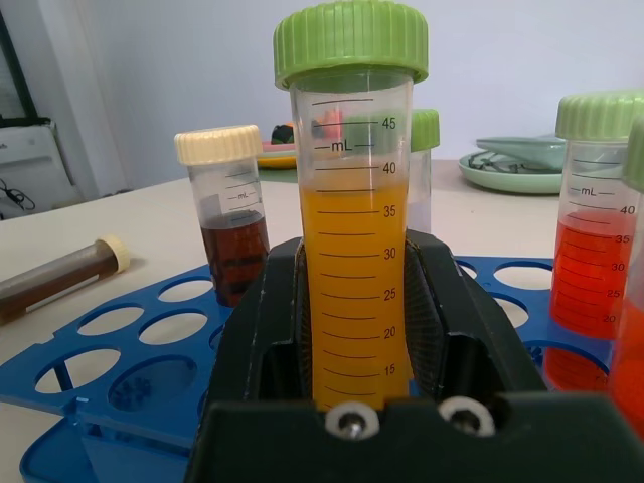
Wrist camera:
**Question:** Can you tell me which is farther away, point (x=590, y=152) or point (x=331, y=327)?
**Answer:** point (x=590, y=152)

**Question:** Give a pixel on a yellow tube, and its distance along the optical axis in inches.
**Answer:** (x=354, y=262), 3 inches

